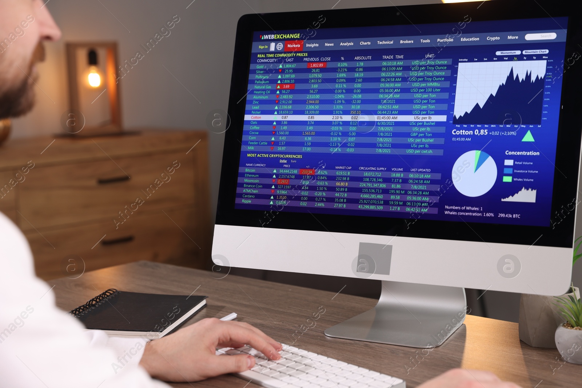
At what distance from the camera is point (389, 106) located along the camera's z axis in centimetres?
95

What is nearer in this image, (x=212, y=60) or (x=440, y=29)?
(x=440, y=29)

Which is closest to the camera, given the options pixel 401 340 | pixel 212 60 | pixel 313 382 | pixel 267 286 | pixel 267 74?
pixel 313 382

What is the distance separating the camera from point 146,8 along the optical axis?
3252 mm

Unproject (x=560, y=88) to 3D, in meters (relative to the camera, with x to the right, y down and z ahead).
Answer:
(0.45, -0.17, 0.85)

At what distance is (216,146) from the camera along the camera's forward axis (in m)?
3.65

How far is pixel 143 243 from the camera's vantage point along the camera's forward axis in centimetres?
289

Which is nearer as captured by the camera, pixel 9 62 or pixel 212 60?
pixel 9 62

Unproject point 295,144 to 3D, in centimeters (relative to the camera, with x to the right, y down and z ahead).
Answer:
(1, -10, 101)

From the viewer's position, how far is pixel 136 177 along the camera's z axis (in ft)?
9.21

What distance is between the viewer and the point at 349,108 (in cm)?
98

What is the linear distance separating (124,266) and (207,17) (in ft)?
8.41

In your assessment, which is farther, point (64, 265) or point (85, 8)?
point (85, 8)

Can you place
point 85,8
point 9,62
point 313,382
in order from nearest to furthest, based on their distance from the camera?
point 9,62 < point 313,382 < point 85,8

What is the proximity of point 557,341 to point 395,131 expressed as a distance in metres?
0.44

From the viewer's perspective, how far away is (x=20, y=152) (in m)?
2.33

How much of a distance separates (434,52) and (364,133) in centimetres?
19

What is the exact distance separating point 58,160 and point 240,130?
68.6 inches

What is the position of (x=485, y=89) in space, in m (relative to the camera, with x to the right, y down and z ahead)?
(0.34, -0.18, 0.89)

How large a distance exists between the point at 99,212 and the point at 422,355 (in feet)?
7.20

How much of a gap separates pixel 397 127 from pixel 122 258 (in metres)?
2.20

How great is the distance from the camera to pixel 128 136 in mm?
2844

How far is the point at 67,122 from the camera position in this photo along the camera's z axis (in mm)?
2922
